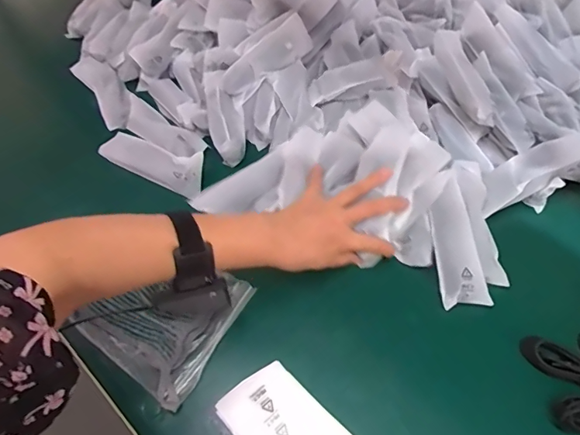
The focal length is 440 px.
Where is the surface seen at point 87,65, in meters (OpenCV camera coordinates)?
(-0.320, -0.240, 0.716)

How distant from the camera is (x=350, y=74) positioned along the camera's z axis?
1.941 ft

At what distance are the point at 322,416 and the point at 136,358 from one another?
199 millimetres

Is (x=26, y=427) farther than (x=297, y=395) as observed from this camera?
No

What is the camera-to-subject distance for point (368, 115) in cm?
56.0

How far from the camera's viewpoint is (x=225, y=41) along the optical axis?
2.201 feet

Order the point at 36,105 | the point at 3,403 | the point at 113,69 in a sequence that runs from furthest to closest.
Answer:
the point at 36,105 → the point at 113,69 → the point at 3,403

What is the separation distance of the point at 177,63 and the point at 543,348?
2.043ft

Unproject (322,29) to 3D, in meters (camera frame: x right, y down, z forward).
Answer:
(0.047, -0.269, 0.640)

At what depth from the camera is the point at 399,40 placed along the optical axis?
601mm

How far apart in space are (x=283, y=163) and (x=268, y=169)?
2.0 centimetres

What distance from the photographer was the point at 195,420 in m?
0.429

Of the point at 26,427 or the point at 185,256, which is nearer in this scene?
the point at 26,427

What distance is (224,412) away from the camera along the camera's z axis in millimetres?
426

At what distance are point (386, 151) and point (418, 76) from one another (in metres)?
0.131

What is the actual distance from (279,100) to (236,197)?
166 mm

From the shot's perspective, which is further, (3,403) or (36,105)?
(36,105)

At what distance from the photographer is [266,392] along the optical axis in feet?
1.419

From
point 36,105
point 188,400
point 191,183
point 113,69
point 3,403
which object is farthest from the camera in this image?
point 36,105

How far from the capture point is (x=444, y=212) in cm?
49.6

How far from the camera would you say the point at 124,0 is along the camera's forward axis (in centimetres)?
82.3

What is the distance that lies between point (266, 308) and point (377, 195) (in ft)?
0.578

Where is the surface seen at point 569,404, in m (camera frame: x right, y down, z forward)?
(0.255, 0.170, 0.394)
